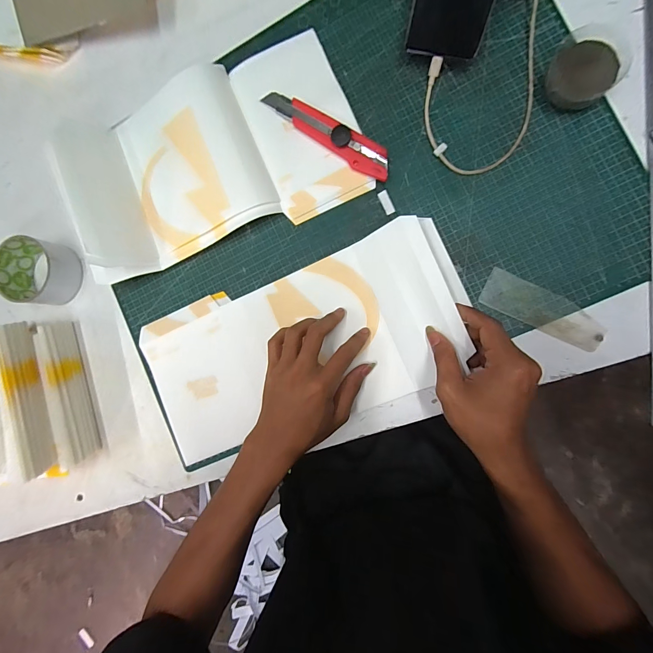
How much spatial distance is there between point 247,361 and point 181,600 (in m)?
0.240

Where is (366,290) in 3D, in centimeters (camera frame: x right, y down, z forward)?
(4.4, -3.9, 35.7)

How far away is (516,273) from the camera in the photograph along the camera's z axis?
0.343m

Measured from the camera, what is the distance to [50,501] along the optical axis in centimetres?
43.8

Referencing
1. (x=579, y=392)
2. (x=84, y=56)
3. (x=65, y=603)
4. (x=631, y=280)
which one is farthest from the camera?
(x=65, y=603)

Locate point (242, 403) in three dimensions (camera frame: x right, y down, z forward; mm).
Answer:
(-100, 91, 384)

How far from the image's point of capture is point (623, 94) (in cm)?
32.9

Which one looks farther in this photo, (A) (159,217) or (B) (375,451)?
(B) (375,451)

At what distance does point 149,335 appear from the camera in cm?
39.7

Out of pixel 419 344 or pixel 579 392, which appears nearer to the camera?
pixel 419 344

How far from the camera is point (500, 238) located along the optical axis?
0.346 metres

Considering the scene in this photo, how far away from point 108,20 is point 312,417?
562 millimetres

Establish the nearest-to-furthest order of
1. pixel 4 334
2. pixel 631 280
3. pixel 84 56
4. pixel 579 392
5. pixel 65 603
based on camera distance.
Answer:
pixel 631 280, pixel 4 334, pixel 84 56, pixel 579 392, pixel 65 603

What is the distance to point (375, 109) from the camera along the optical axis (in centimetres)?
36.8

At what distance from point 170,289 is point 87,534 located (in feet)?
4.684

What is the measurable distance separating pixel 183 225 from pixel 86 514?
41.3cm

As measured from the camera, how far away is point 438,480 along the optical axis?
0.425 m

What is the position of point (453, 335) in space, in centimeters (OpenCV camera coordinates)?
(12.5, 0.8, 31.7)

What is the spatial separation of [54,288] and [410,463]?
51.9 cm

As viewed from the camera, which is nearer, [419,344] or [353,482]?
[419,344]

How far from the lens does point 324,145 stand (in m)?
0.369

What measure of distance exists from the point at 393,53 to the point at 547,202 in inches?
9.40

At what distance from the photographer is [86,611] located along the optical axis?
1309 millimetres
